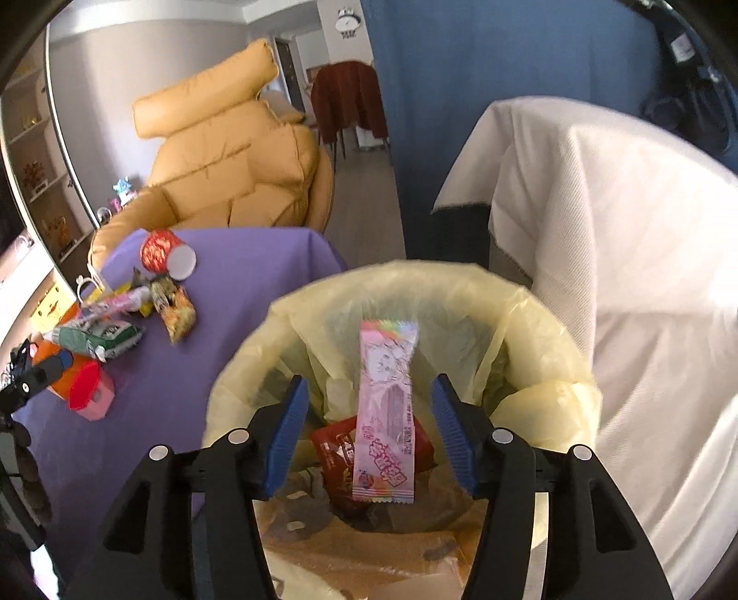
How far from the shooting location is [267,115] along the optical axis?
831 millimetres

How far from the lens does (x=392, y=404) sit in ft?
0.535

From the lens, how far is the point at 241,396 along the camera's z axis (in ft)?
0.561

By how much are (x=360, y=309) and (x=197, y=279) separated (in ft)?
0.828

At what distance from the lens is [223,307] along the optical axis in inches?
11.20

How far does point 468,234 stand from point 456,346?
1.225 ft

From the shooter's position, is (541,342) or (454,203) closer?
(541,342)

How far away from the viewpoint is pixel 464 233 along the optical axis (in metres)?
0.499

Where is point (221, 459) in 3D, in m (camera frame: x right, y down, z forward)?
(-0.041, 0.041, 0.064)

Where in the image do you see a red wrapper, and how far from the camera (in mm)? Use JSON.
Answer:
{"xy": [334, 450], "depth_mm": 161}

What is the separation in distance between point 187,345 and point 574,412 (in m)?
0.325

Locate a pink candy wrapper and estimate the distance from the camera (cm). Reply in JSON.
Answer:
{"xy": [387, 415], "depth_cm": 16.0}

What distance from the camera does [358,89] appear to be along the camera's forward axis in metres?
1.482

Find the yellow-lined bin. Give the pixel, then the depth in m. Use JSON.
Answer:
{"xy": [544, 323], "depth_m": 0.147}

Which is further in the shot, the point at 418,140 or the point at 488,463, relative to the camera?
the point at 418,140

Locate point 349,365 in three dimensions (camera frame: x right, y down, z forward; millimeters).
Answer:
(-13, 36, 186)

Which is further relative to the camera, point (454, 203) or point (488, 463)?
point (454, 203)

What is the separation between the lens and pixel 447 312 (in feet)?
0.641

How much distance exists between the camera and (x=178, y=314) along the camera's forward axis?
24.8 cm

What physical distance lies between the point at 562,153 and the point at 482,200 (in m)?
0.245

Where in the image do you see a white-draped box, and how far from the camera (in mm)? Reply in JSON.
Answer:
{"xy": [599, 230], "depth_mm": 174}
